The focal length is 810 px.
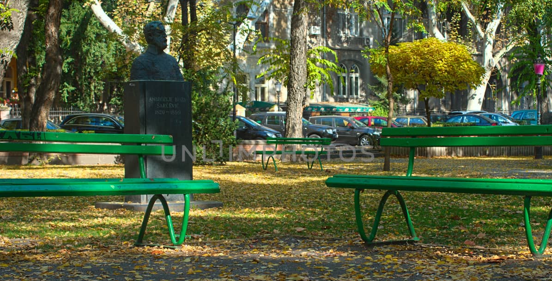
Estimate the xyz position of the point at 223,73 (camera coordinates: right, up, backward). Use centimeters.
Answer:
(-266, 338, -4124)

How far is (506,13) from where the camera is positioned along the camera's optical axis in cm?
4777

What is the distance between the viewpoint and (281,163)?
71.3ft

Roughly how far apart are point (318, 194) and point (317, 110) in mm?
33446

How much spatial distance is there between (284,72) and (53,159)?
13552 millimetres

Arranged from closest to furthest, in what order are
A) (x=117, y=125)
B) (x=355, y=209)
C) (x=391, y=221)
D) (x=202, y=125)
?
(x=355, y=209) < (x=391, y=221) < (x=202, y=125) < (x=117, y=125)

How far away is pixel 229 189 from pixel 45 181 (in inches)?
271

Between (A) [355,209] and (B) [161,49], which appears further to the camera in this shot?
(B) [161,49]

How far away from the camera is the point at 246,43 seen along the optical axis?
48592 mm

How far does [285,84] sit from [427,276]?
20.1 m

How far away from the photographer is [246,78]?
48.0 meters

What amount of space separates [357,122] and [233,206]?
2239cm

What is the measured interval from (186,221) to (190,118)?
3.54 m

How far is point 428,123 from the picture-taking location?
2910 cm

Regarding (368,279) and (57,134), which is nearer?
(368,279)

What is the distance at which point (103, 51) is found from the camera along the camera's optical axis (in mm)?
40614

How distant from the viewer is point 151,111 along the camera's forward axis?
32.9 feet

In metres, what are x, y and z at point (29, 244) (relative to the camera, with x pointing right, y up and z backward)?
(-2.21, -0.93, -7.22)

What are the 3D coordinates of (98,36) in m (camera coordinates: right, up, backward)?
(-8.79, 5.13, -40.09)

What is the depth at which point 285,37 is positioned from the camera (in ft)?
173

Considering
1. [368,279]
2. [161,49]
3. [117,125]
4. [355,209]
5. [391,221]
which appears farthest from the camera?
[117,125]

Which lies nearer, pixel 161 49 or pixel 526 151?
pixel 161 49

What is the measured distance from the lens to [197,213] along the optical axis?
387 inches
